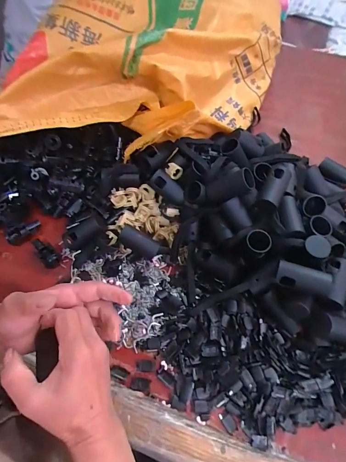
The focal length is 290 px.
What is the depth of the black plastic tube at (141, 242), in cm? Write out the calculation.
Edges: (120, 231), (158, 254)
Physical size ≈ 6.7 cm
Size in pixels = √((158 − 120)² + (254 − 231)²) = 44 px
Depth = focal length × physical size / size in pixels = 290 × 6.7 / 44 = 44.2 cm
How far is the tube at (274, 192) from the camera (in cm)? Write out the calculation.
Edges: (285, 165), (261, 213)
Physical size ≈ 7.2 cm
Size in pixels = √((285 − 261)² + (213 − 165)²) = 54 px
Depth = focal length × physical size / size in pixels = 290 × 7.2 / 54 = 38.7 cm
